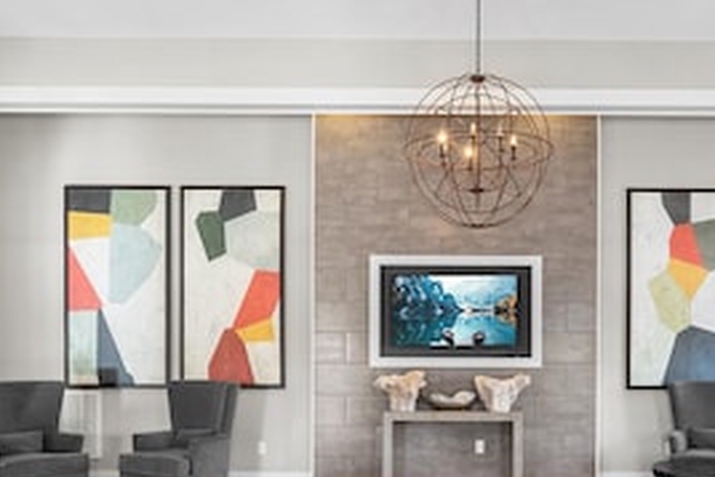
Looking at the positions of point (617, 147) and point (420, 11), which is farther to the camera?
point (617, 147)

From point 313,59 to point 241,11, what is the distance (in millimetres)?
603

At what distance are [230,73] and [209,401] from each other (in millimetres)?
2562

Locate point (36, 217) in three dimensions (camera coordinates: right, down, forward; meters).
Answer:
(-2.75, -0.12, 6.96)

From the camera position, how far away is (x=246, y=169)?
675 cm

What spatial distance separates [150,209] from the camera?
22.3 ft

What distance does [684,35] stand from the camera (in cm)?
531

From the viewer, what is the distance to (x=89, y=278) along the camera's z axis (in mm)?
6803

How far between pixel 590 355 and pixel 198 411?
3.35m

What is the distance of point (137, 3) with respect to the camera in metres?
5.41

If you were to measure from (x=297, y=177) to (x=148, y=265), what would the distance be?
1517 mm

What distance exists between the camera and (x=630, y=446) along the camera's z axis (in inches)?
234

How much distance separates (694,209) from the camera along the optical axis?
6164mm

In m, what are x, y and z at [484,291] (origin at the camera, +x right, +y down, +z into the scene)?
(1.13, 0.48, 6.26)

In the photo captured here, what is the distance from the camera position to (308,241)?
660cm

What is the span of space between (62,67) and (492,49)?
3179mm

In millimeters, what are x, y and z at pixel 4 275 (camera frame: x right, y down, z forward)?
(-3042, 396, 6942)

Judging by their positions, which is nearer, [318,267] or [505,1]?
[505,1]

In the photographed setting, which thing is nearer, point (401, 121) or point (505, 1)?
point (505, 1)

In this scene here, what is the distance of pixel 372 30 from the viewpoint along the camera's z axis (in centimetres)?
557

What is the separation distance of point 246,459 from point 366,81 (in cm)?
336
